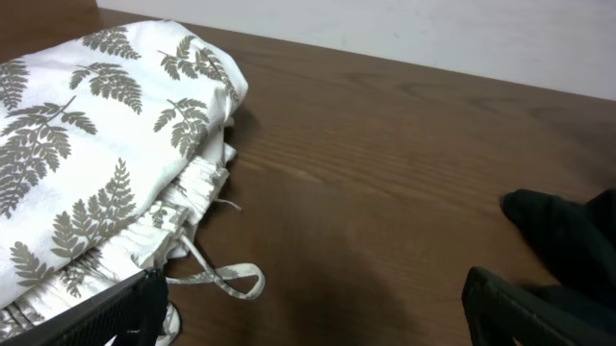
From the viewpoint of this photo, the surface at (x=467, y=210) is 32 centimetres away.
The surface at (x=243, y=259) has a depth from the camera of 25 centimetres.
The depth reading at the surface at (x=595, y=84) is 54 centimetres.
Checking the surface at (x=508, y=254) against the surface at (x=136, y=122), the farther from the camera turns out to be the surface at (x=508, y=254).
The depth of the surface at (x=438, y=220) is 30 centimetres.
